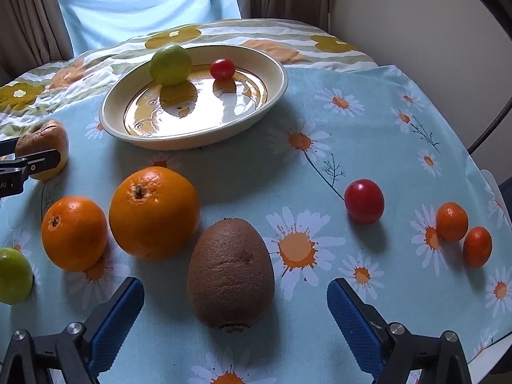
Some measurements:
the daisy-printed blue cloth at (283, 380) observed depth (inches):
4.3
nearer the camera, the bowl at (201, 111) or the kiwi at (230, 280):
kiwi
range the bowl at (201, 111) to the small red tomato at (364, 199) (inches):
6.7
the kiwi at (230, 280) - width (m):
0.046
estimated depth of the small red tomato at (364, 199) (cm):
13.7
